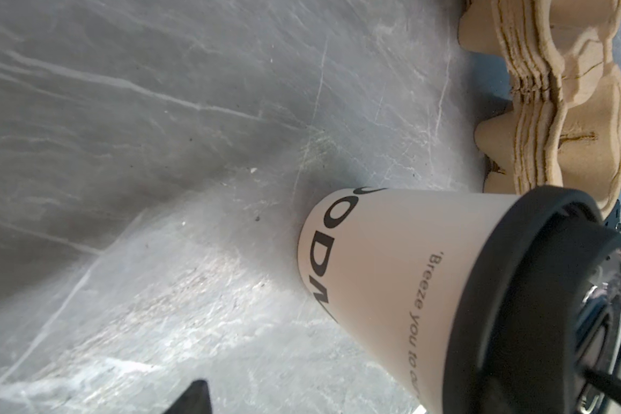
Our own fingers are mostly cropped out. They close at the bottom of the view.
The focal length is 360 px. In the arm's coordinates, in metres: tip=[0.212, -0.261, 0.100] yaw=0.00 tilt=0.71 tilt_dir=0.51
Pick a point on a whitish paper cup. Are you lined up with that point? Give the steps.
Whitish paper cup: pixel (391, 245)
Going straight down, the gripper lands at: (229, 288)
Gap right in the image ~ 0.035 m
Gap up in the image ~ 0.028 m
Image right, in the arm's axes = (cos(yaw), sin(yaw)) = (cos(0.00), sin(0.00)) = (1.000, 0.000)
Image up, in the arm's axes = (-sin(yaw), cos(yaw)) = (0.000, 1.000)
Move = gap right * image right + gap up * image up = 0.035 * (1.000, 0.000) + 0.028 * (0.000, 1.000) = (0.035, 0.028) m
Target = tip + move = (0.212, -0.261) + (0.035, 0.028) = (0.247, -0.233) m
Length of the move = sqrt(0.035**2 + 0.028**2) = 0.045 m
Lined up (within 0.02 m)? 0.045 >= 0.02, so no
